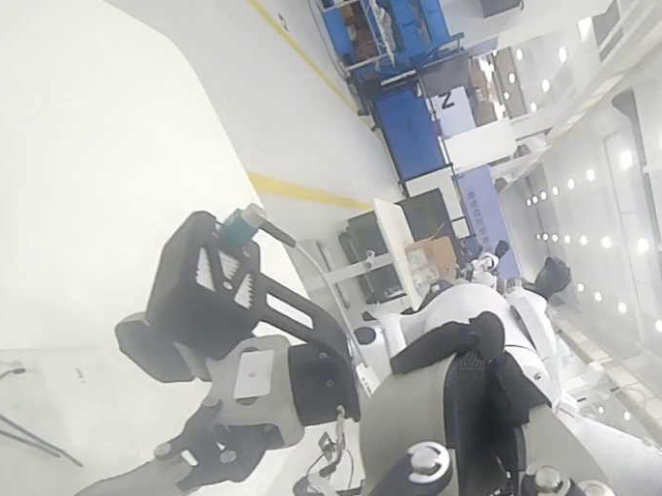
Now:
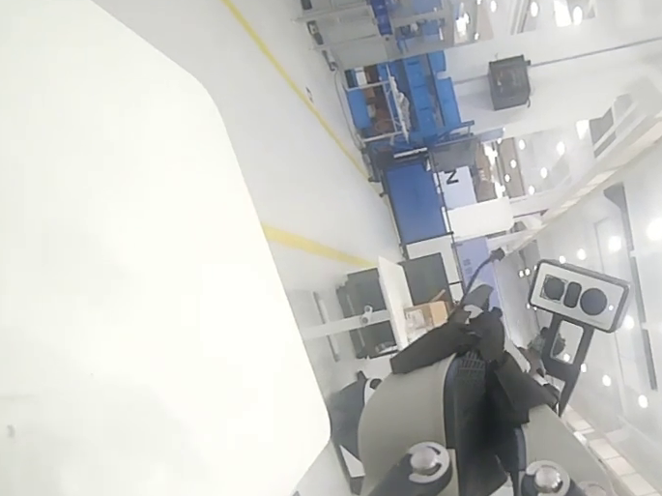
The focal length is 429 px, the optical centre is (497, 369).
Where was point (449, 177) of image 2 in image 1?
[444, 101]
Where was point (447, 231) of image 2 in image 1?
[446, 163]
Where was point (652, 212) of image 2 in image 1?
out of view
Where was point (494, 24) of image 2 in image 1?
out of view
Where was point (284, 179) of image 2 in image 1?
[273, 123]
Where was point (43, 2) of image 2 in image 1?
out of view
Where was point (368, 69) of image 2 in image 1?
out of view
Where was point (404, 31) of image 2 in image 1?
out of view
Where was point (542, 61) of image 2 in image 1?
out of view
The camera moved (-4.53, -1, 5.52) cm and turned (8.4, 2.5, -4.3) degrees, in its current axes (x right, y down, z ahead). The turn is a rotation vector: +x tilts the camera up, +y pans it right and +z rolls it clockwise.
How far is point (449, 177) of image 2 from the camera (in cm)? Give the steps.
Same point in image 1: (444, 101)
Lens distortion: small
With the camera's turn undone = (444, 101) rotated by (-8.4, -2.5, 4.3) degrees = (446, 177)
Parallax in x = 446 − 449 = -3 px, too small to triangulate
Estimated depth ≈ 624.5 cm
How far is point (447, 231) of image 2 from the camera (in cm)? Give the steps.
Same point in image 1: (446, 163)
Lens distortion: small
With the camera's turn undone = (446, 163) rotated by (-8.4, -2.5, 4.3) degrees = (443, 231)
Parallax in x = 443 − 447 = -4 px, too small to triangulate
Estimated depth ≈ 629.6 cm
